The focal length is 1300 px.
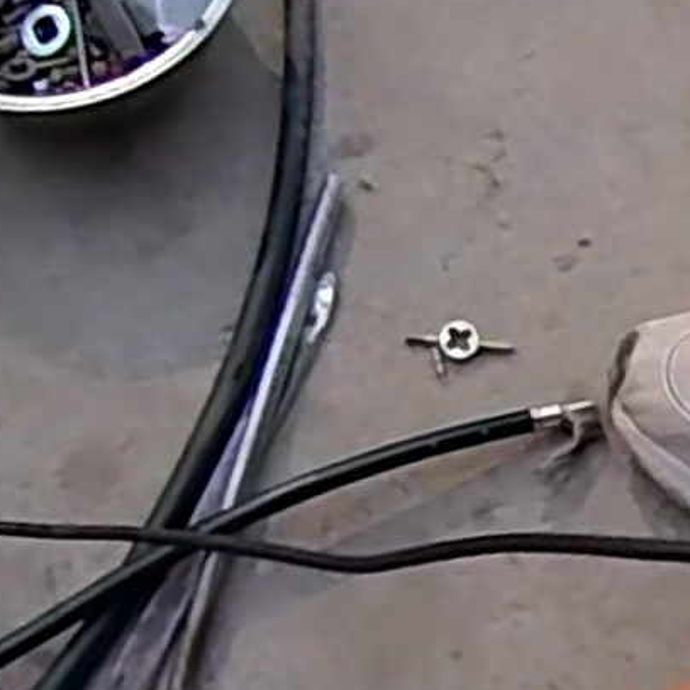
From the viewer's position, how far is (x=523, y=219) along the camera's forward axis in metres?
0.64

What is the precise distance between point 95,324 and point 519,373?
20.3 cm

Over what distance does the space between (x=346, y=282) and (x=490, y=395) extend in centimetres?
8.7

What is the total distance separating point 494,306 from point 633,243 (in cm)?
7.7

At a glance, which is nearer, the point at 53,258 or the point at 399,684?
the point at 399,684

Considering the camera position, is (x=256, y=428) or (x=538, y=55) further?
(x=538, y=55)

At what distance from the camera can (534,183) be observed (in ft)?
2.12

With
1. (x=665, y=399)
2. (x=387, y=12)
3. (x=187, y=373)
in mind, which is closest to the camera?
(x=665, y=399)

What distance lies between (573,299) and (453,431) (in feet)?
0.31

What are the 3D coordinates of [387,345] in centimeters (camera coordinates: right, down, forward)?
(2.0, 0.0, 61.9)

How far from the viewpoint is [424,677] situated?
1.868ft

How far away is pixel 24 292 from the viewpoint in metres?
0.63

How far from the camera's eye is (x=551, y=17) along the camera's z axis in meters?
0.67

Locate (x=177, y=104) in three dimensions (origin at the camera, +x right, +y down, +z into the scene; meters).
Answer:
(-0.085, -0.122, 0.655)

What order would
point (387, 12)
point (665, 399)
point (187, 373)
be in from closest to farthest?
point (665, 399), point (187, 373), point (387, 12)

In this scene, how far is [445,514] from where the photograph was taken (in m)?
0.59

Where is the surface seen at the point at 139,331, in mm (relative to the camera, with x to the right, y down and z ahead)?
(-98, -7, 625)

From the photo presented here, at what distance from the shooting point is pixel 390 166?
649mm

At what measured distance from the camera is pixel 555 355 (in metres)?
0.61

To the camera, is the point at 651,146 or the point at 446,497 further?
the point at 651,146

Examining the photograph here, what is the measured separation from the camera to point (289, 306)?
610mm

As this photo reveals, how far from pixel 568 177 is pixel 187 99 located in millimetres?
197

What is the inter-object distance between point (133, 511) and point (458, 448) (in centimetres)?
14.9
